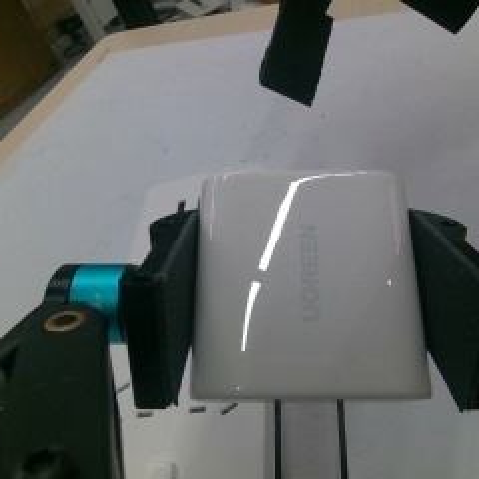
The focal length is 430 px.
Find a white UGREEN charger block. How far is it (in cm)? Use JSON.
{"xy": [308, 324], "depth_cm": 7.6}
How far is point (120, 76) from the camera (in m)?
0.511
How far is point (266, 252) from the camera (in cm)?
8.2
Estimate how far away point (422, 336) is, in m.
0.078
